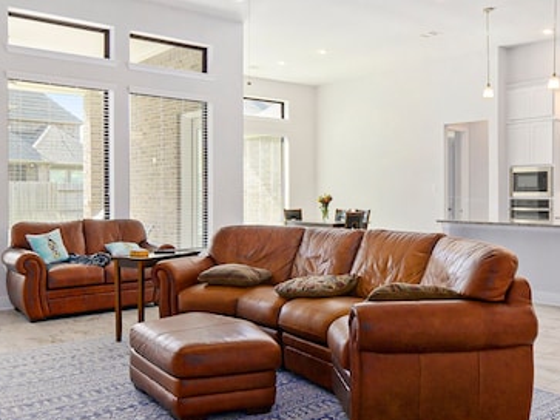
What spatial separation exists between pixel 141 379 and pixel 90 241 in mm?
3212

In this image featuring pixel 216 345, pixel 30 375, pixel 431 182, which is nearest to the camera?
pixel 216 345

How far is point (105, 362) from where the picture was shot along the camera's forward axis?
423 cm

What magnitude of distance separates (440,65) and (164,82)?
4573 mm

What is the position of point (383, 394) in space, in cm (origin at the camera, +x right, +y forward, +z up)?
(47, 270, -83)

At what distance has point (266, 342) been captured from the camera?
314 centimetres

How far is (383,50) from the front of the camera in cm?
889

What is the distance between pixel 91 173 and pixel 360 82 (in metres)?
5.63

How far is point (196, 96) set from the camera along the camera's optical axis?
7406 mm

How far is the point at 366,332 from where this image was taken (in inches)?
106

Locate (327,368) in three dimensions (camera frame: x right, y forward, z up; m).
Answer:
(0.28, 3.45, -0.90)

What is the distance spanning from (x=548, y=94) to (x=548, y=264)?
3.16 meters

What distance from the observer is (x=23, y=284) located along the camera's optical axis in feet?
18.2

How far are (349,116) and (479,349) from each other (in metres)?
8.55

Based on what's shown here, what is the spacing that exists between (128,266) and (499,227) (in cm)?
382

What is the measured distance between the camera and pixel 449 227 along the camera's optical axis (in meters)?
6.63

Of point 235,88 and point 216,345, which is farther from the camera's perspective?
point 235,88

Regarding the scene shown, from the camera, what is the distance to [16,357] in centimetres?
439

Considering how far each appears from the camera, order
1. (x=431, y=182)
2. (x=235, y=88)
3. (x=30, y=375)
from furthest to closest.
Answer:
(x=431, y=182) > (x=235, y=88) > (x=30, y=375)

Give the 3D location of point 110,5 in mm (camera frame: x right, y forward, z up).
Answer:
(-1891, 6723, 2294)

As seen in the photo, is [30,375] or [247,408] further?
[30,375]

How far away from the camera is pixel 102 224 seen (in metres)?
6.53
